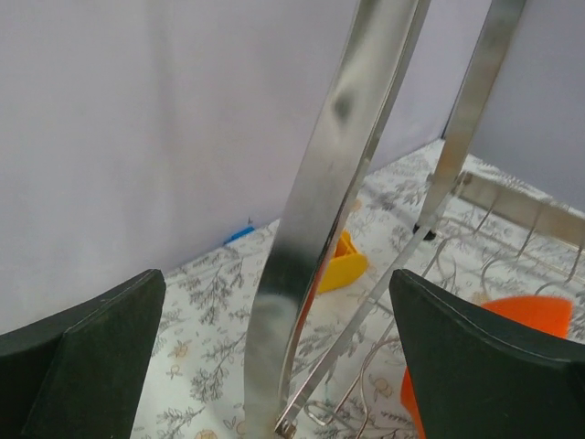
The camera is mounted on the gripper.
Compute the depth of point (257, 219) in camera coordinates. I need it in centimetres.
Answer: about 40.0 centimetres
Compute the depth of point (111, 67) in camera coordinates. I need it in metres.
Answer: about 0.226 metres
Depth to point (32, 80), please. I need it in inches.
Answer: about 8.0 inches
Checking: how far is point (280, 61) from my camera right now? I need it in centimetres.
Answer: about 30.9 centimetres
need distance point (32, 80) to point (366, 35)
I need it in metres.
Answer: about 0.182 metres
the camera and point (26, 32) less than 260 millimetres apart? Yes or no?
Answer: yes
